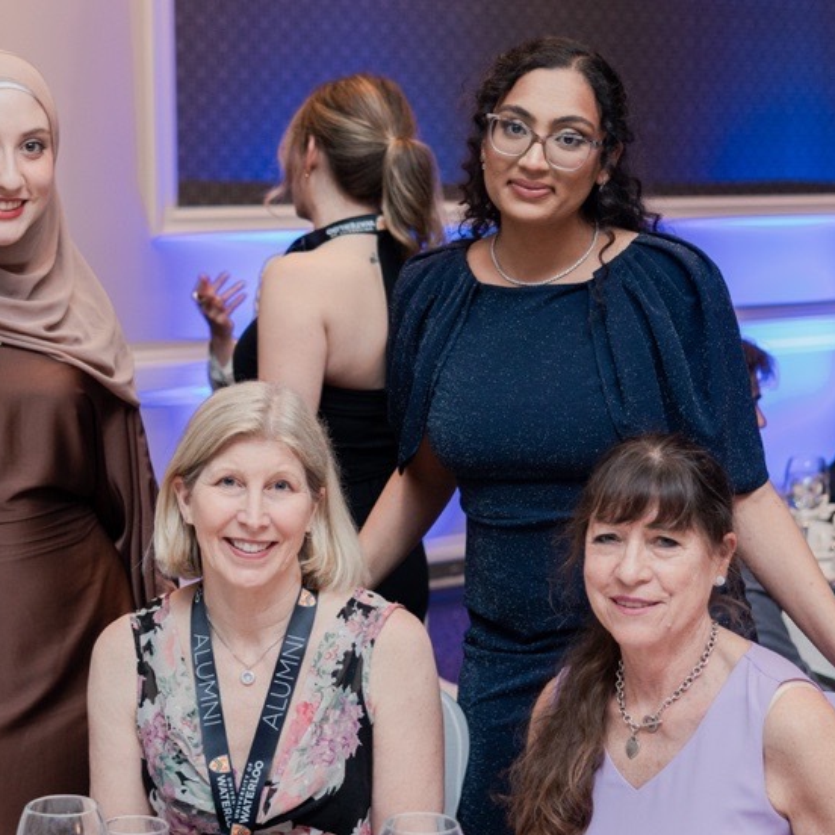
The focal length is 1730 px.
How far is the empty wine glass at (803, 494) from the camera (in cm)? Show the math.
Edges: (803, 456), (803, 533)
Physical span ~ 20.2 cm
Span in pixels = 533 - 456 = 77 px
Depth = focal length * physical span / span in pixels = 1730 * 20.2 / 77 = 453.8 cm
